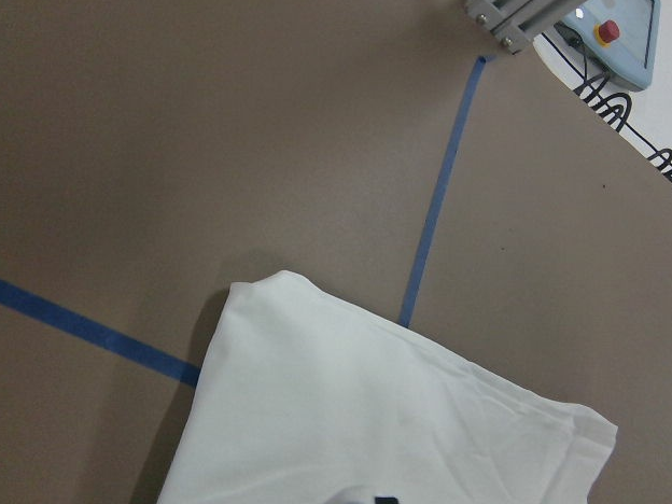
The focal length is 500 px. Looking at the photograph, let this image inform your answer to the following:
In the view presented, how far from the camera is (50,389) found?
0.234m

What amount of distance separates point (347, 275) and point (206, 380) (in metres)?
0.113

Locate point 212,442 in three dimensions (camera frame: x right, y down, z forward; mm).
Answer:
(-65, 100, 262)

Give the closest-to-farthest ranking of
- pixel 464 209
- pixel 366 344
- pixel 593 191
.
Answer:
pixel 366 344, pixel 464 209, pixel 593 191

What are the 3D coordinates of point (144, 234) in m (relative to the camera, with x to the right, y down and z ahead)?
(-0.104, -0.010, 0.272)

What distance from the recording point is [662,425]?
466mm

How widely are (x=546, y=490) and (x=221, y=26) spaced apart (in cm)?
40.2

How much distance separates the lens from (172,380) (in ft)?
0.859

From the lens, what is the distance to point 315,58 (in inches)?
14.11

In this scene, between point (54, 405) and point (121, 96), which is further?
point (121, 96)

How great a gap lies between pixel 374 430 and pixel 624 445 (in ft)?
0.847

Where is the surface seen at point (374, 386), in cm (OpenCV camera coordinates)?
(2.5, 8.6, 32.1)

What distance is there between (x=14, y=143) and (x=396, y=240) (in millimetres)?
236

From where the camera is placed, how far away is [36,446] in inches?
8.89

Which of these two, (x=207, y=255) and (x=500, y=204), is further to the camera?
(x=500, y=204)

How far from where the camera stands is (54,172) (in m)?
0.257

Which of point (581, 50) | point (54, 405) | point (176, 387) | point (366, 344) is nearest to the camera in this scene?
point (54, 405)

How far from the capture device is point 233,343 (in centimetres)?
28.2

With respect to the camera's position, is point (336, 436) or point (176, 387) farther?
point (336, 436)

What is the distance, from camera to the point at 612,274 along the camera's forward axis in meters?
0.482

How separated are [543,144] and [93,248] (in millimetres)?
397

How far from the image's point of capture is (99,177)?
267 millimetres

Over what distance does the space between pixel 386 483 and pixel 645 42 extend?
81.3cm
